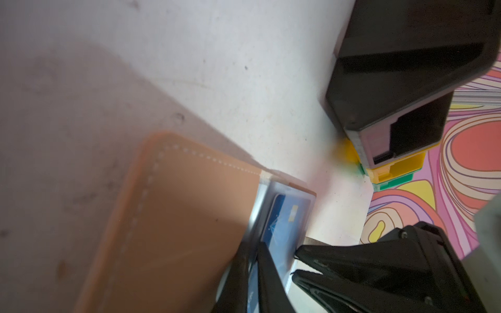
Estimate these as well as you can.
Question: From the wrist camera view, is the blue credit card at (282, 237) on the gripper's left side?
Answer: no

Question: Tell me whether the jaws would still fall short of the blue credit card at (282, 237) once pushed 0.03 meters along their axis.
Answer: no

